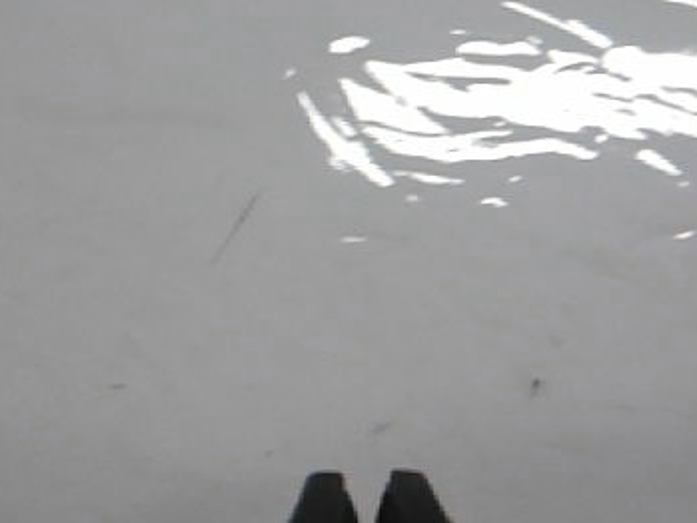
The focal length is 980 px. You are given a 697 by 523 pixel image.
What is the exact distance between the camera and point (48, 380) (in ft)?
0.55

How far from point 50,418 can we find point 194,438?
0.078 feet

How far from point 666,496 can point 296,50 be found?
0.339 ft

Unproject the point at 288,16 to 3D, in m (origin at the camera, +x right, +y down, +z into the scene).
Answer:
(-0.011, -0.046, 0.186)

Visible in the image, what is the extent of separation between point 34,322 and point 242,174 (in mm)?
44

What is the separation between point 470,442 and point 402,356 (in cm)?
1.9

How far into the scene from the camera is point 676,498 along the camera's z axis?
0.17 metres

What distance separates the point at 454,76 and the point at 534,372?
5.8 cm

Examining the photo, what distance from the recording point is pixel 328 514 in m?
0.10

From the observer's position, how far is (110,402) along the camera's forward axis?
0.544 feet

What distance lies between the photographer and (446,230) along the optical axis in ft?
0.58

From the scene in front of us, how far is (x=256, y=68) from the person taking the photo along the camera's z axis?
0.18 m

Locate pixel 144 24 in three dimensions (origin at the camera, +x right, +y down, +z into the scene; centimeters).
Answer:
(-3.8, -4.4, 18.4)

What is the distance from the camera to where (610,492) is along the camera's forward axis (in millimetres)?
167

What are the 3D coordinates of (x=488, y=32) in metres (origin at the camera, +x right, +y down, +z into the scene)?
(0.027, -0.044, 0.189)

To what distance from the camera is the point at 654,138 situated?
0.610 feet

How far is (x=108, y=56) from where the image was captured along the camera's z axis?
0.18 m

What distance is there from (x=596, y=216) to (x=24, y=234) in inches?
4.01
